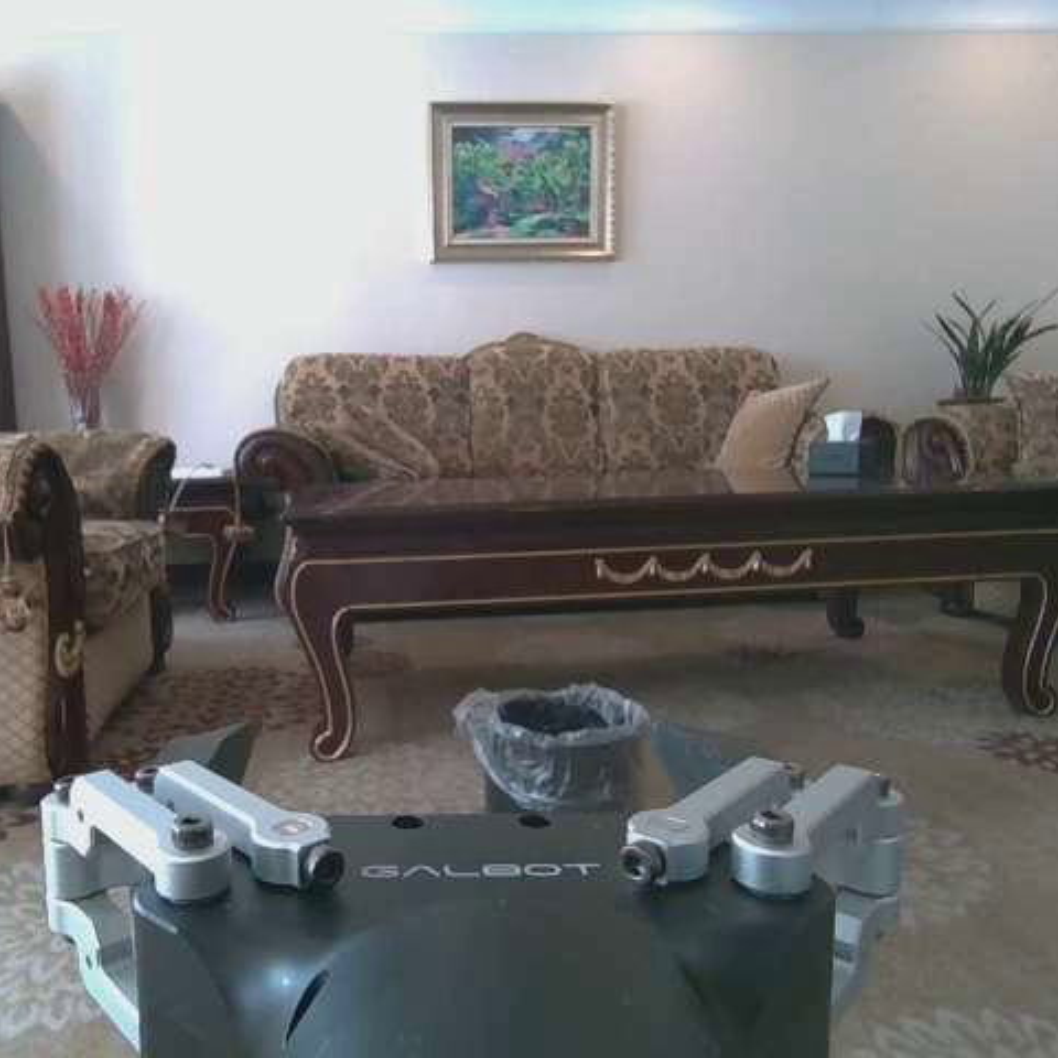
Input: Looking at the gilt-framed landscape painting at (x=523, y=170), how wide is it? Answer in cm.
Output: Approximately 78.5 centimeters
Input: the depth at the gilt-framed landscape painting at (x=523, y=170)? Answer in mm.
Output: Approximately 3719 millimeters
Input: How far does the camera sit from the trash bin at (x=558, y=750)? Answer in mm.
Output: Approximately 1097 millimeters
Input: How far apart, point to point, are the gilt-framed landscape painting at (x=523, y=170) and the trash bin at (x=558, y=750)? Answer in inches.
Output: Approximately 127.1 inches
